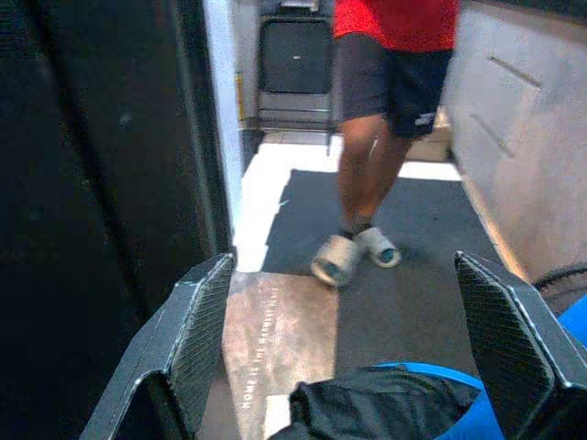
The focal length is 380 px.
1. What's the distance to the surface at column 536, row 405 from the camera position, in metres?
Close to 0.068 metres.
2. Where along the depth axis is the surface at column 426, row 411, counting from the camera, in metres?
It's about 0.336 metres away.
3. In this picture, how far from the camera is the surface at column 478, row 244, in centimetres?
The surface at column 478, row 244 sits about 132.2 centimetres away.
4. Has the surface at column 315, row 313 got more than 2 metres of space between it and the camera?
No
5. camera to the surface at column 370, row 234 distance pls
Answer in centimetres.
125.0 centimetres or so.
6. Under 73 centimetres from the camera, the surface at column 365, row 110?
No
